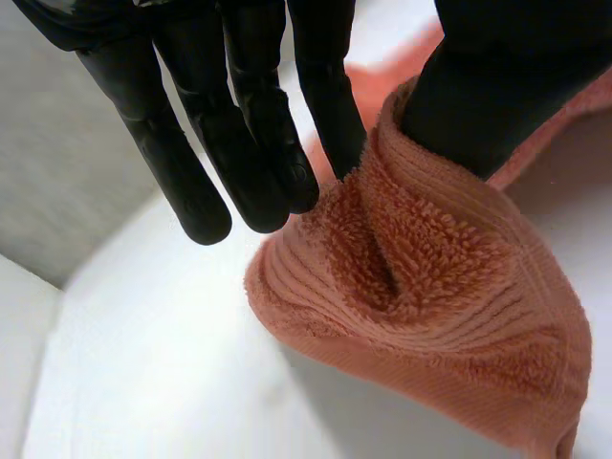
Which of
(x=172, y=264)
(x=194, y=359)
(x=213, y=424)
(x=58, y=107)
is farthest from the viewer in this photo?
(x=58, y=107)

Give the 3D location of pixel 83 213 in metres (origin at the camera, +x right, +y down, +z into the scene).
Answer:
(-0.399, -0.034, 0.666)

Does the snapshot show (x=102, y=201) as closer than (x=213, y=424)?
No

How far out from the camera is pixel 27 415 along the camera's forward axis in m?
0.419

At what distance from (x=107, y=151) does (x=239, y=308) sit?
18.80 inches

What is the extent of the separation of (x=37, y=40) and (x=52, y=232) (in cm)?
30.8

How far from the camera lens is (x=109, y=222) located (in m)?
0.689

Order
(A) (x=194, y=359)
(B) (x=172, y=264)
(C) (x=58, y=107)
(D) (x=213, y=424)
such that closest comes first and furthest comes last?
(D) (x=213, y=424)
(A) (x=194, y=359)
(B) (x=172, y=264)
(C) (x=58, y=107)

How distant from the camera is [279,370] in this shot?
256mm

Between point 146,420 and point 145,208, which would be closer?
point 146,420

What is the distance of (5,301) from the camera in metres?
0.534

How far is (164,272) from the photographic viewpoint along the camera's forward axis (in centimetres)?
47.7

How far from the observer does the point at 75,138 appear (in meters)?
0.622

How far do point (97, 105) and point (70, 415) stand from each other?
480mm

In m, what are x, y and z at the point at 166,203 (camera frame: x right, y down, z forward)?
(-0.254, -0.054, 0.681)

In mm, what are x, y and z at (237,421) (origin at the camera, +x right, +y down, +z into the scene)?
(-46, 125, 248)

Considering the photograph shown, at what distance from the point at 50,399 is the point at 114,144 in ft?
1.360

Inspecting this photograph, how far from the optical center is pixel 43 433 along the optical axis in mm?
380

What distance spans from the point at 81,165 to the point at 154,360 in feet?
1.454

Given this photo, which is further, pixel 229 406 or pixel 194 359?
pixel 194 359

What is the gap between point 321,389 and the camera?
23.2 centimetres

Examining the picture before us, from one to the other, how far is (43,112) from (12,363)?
38.2 centimetres

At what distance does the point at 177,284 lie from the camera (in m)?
0.434
